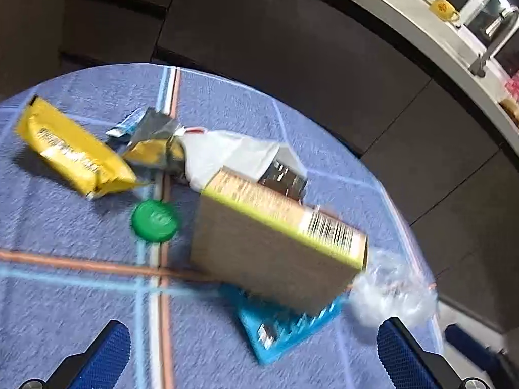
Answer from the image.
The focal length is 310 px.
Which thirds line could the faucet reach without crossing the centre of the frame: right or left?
Right.
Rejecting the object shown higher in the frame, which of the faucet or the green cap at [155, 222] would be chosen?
The green cap.
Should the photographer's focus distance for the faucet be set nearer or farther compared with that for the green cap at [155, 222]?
Farther.
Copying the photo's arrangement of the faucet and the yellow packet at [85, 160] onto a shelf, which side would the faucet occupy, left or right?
Right.
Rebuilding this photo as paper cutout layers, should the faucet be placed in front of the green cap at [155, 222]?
No.
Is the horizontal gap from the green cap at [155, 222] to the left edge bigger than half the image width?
No.
